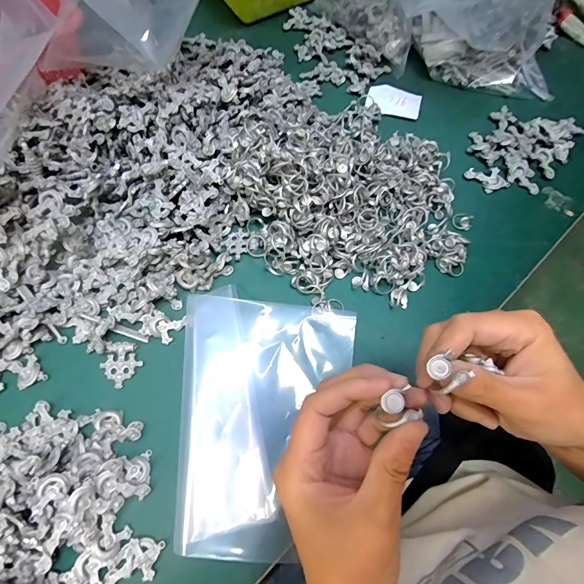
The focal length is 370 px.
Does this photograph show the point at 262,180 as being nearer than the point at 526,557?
No

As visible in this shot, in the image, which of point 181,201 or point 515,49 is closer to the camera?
point 181,201

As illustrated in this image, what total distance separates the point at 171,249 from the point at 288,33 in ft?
1.419

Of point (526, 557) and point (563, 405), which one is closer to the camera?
point (563, 405)

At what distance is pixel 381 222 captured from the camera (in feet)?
1.373

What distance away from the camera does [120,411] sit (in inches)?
13.91

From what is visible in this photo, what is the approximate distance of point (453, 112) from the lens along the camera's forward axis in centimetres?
51.2

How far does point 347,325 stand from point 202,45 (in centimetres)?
49.7

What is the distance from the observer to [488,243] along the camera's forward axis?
42.8cm

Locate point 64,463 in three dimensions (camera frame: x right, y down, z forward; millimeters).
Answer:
(-206, 155, 332)

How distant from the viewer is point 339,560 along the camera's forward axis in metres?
0.166

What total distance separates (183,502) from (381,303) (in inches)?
10.50

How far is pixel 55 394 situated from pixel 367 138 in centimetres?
44.7

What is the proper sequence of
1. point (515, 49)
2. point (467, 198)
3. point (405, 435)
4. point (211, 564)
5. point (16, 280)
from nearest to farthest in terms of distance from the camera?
point (405, 435)
point (211, 564)
point (16, 280)
point (467, 198)
point (515, 49)

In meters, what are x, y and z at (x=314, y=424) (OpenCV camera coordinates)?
(0.011, 0.066, 0.184)

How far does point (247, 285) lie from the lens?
408 mm

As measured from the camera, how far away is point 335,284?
0.403 meters

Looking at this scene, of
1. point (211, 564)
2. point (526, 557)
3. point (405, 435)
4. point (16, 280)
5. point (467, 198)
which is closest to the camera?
point (405, 435)

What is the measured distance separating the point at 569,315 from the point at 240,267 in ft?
4.059

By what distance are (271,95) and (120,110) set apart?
7.36 inches

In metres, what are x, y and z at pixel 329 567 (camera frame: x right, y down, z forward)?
(0.017, 0.126, 0.168)

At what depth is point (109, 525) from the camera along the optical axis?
1.021ft

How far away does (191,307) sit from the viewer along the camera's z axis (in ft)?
1.256
